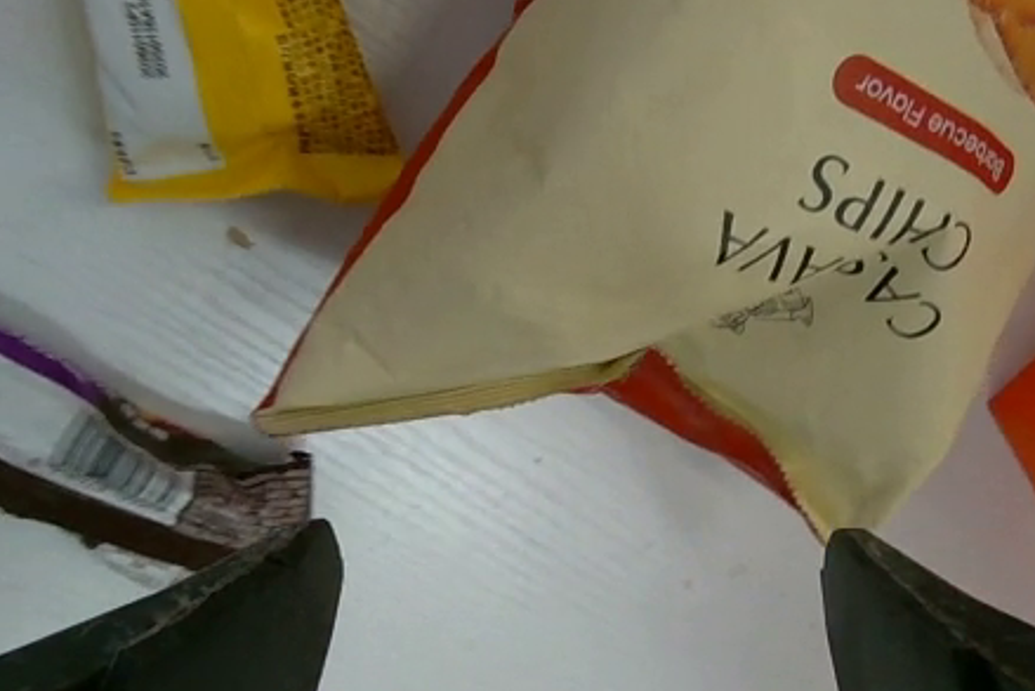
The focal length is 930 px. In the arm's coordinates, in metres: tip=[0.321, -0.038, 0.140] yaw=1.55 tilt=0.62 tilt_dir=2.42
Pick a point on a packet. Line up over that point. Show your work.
Packet: at (750, 180)
Where the gripper would land: (468, 412)
Offset right in the picture ≈ 0.046 m
Offset up in the picture ≈ 0.051 m
Picture right, in the arm's axes = (cos(yaw), sin(yaw)) = (cos(1.55), sin(1.55)) = (0.021, 1.000)
Picture up, in the arm's axes = (-sin(yaw), cos(yaw)) = (-1.000, 0.021)
Move = offset right × picture right + offset up × picture up = 0.046 × (0.021, 1.000) + 0.051 × (-1.000, 0.021) = (-0.050, 0.047) m
New position = tip + move = (0.321, -0.038) + (-0.050, 0.047) = (0.271, 0.009) m
Length of the move = √((-0.050)² + 0.047²) = 0.069 m
Already lined up (within 0.02 m)? 0.069 ≥ 0.02, so no
